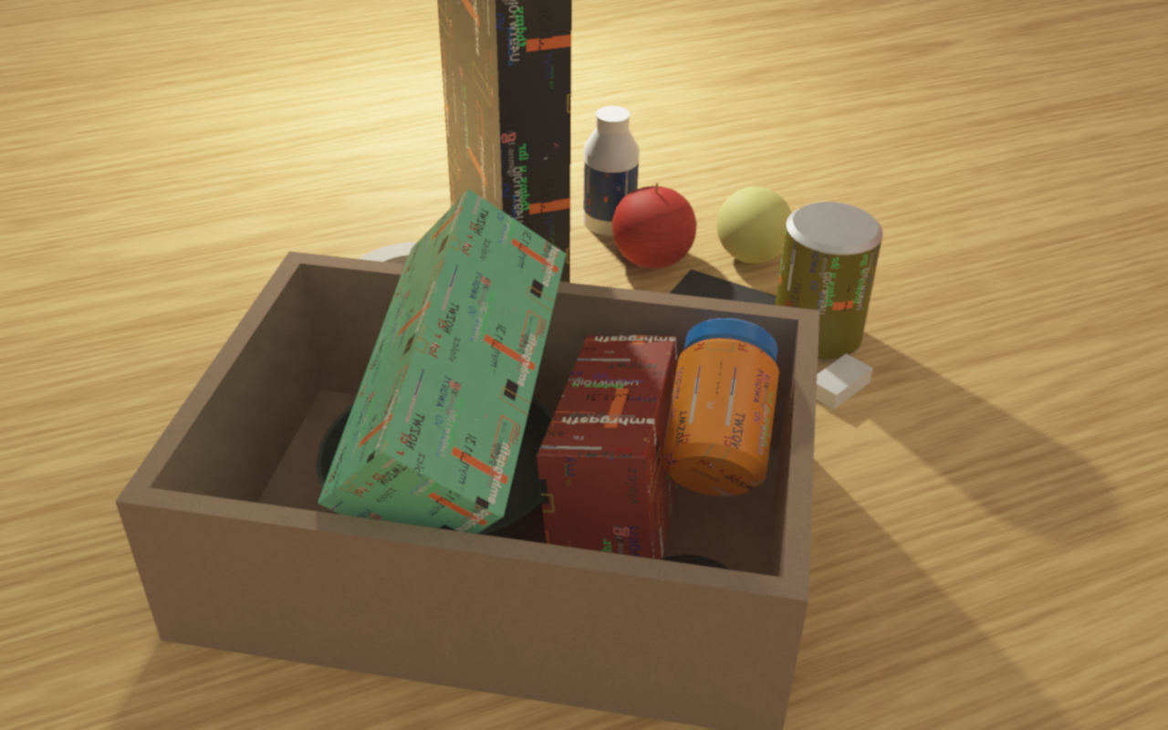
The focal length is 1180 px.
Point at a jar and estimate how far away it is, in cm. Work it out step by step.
Pixel: (722, 408)
Edge pixels: (710, 494), (732, 319)
Span in pixels = sqrt((732 - 710)**2 + (494 - 319)**2) = 176 px
Physical span ~ 11.0 cm
Distance = focal length * physical span / span in pixels = 1180 * 11.0 / 176 = 73.8 cm
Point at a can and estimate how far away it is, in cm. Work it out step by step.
Pixel: (830, 271)
Edge pixels: (779, 272), (872, 290)
Span in pixels = sqrt((872 - 779)**2 + (290 - 272)**2) = 95 px
Physical span ~ 7.2 cm
Distance = focal length * physical span / span in pixels = 1180 * 7.2 / 95 = 89.4 cm
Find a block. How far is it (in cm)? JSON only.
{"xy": [841, 380], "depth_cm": 91.3}
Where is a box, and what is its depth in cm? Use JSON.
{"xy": [611, 449], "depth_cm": 67.1}
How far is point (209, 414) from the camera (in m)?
0.726
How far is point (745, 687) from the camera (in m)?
0.655
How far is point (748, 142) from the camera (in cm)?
125.1
